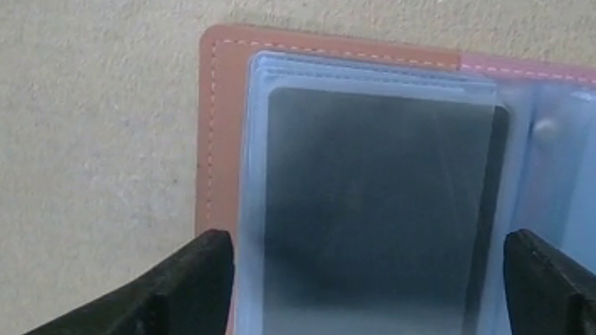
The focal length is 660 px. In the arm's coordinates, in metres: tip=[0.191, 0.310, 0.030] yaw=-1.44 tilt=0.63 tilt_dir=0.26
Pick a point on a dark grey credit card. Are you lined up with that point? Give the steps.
Dark grey credit card: pixel (383, 184)
Spot straight below the gripper: (373, 227)
Gap right in the image ~ 0.002 m
Gap up in the image ~ 0.011 m
Image right, in the arm's axes = (cos(yaw), sin(yaw)) = (cos(-1.44), sin(-1.44)) = (0.130, -0.991)
Image up, in the arm's axes = (-sin(yaw), cos(yaw)) = (0.991, 0.130)
Move = gap right * image right + gap up * image up = 0.002 * (0.130, -0.991) + 0.011 * (0.991, 0.130) = (0.011, -0.001) m
Target = tip + move = (0.191, 0.310) + (0.011, -0.001) = (0.202, 0.309) m
Length of the move = sqrt(0.011**2 + (-0.001)**2) = 0.011 m
Lined up (within 0.02 m)? 0.011 < 0.02, so yes
